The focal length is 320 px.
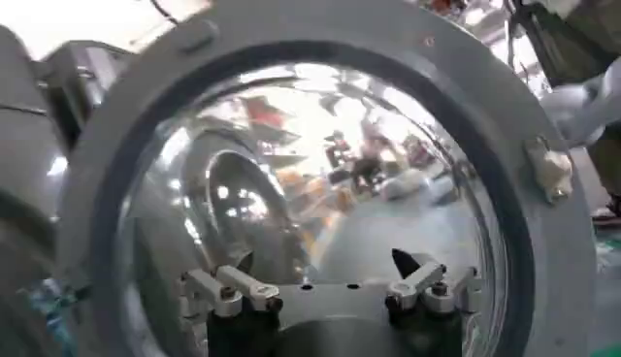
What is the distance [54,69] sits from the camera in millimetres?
520

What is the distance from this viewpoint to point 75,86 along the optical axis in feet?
1.685
